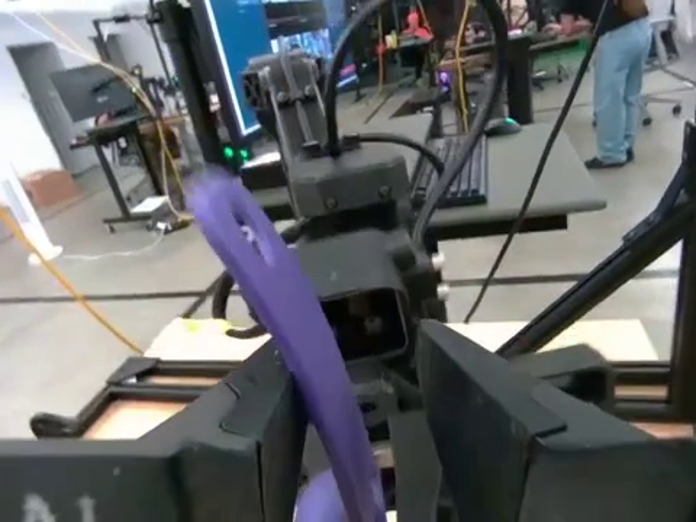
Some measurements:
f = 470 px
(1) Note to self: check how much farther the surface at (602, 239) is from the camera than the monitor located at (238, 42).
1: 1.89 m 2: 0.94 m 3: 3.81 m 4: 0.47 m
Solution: 1
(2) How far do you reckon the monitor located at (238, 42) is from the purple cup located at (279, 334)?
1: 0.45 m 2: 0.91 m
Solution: 2
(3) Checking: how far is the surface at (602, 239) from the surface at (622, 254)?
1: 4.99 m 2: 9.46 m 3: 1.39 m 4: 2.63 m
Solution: 4
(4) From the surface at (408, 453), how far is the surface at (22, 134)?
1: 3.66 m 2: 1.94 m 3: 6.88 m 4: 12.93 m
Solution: 3
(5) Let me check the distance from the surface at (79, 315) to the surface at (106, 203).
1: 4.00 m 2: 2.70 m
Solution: 2
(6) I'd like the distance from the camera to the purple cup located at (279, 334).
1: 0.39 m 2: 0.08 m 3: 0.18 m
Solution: 2
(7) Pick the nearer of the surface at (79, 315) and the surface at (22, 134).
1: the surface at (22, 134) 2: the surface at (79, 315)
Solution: 2
